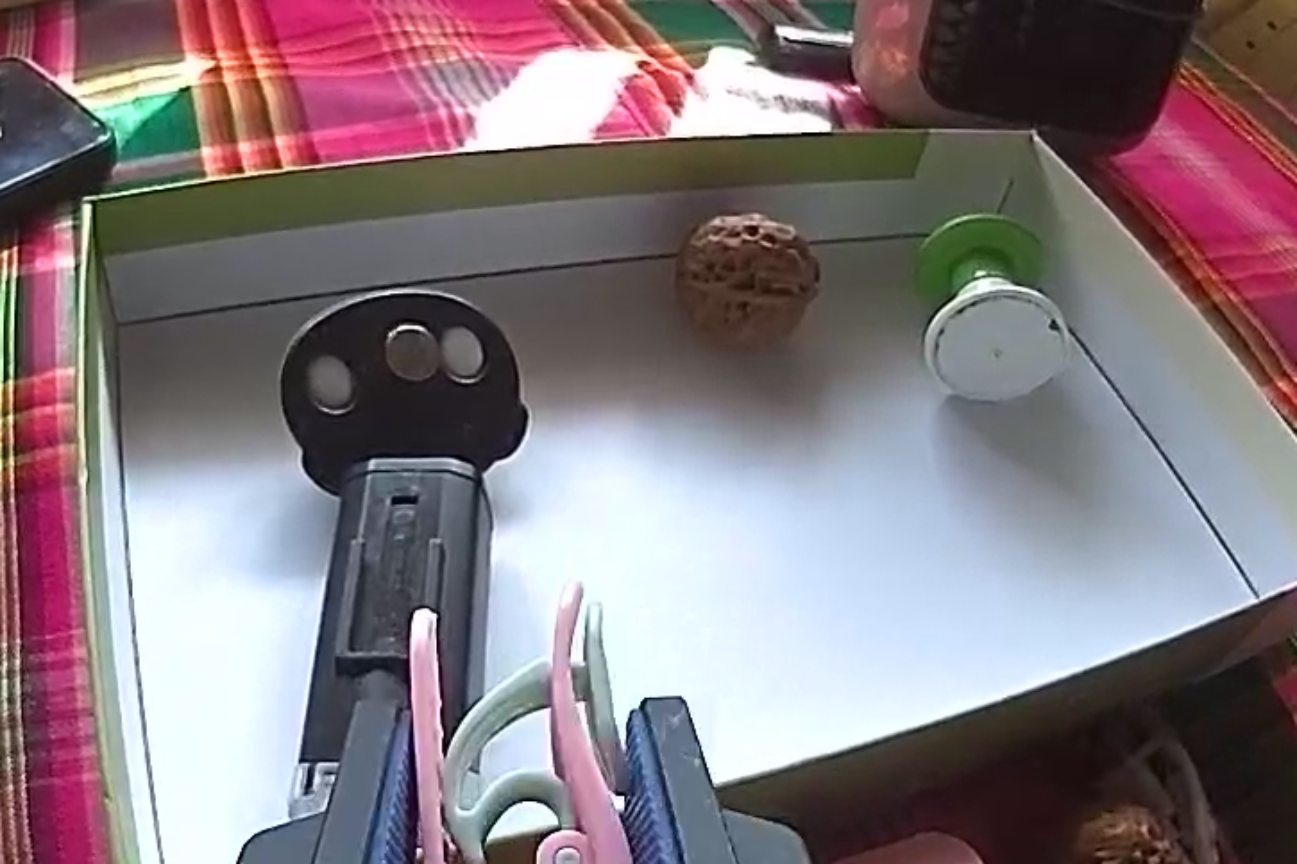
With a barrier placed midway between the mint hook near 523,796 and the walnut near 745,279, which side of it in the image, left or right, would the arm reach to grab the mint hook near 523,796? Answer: left
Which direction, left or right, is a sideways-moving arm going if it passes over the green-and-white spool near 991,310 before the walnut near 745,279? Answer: left
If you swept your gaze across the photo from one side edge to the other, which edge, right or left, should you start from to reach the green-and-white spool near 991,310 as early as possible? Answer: right
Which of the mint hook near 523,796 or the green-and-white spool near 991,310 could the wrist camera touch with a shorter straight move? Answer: the mint hook
